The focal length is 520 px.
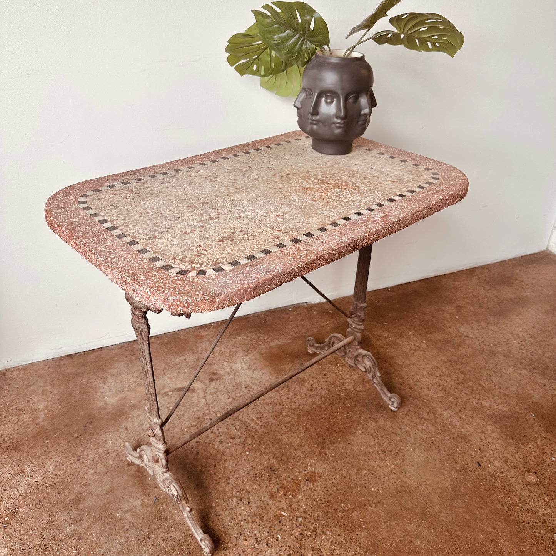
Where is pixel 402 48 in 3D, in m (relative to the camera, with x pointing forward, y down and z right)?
(2.27, -1.00, 0.54)

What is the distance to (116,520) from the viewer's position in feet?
5.40

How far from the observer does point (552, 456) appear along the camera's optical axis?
74.5 inches

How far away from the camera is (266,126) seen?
221 cm

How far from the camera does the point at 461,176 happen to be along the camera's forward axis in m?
1.62

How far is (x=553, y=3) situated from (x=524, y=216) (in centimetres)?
112

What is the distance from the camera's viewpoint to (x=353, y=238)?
128 cm

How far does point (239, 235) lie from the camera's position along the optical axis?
1276 millimetres

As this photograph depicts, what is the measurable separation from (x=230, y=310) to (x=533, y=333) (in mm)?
1485

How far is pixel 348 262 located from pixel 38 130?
5.05 feet

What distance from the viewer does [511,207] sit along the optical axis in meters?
2.99

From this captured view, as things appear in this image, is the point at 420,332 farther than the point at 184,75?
Yes

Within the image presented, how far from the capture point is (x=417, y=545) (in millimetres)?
1590

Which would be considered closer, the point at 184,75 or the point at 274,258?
the point at 274,258

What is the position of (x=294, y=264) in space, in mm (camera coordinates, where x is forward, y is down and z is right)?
(1173, -31, 38)

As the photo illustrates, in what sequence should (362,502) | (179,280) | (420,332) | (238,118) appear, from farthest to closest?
(420,332) > (238,118) > (362,502) > (179,280)

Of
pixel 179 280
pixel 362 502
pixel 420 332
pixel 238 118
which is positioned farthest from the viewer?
pixel 420 332

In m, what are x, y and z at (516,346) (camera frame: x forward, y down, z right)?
(2.44, 0.32, 1.12)

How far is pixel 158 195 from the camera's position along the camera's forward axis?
1481 millimetres

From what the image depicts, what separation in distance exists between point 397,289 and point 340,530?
1.51m

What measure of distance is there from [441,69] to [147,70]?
1347 millimetres

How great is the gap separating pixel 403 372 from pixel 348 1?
1557 mm

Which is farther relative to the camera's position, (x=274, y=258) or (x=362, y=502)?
(x=362, y=502)
